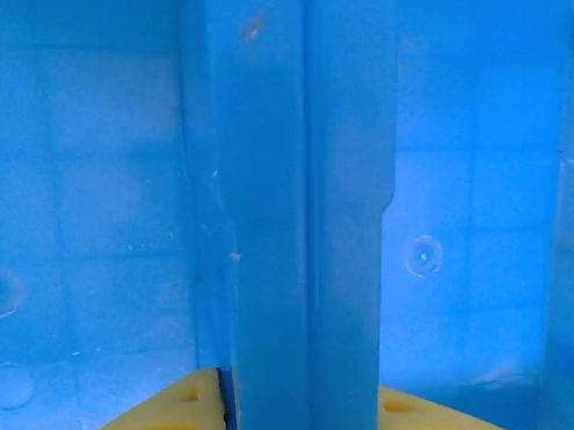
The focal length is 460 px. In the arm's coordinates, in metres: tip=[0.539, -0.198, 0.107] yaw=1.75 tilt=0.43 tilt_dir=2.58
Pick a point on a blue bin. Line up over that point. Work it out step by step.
Blue bin: at (111, 187)
Spot straight below the gripper: (239, 304)
Offset right in the image ~ -0.040 m
Offset up in the image ~ 0.043 m
Image right, in the arm's axes = (cos(yaw), sin(yaw)) = (cos(1.75), sin(1.75)) = (-0.178, 0.984)
Image up, in the arm's axes = (-sin(yaw), cos(yaw)) = (-0.984, -0.178)
Move = offset right * image right + offset up * image up = -0.040 * (-0.178, 0.984) + 0.043 * (-0.984, -0.178) = (-0.035, -0.047) m
Target = tip + move = (0.539, -0.198) + (-0.035, -0.047) = (0.504, -0.245) m
Length of the move = sqrt((-0.035)**2 + (-0.047)**2) = 0.059 m
Already lined up (within 0.02 m)? 0.059 >= 0.02, so no
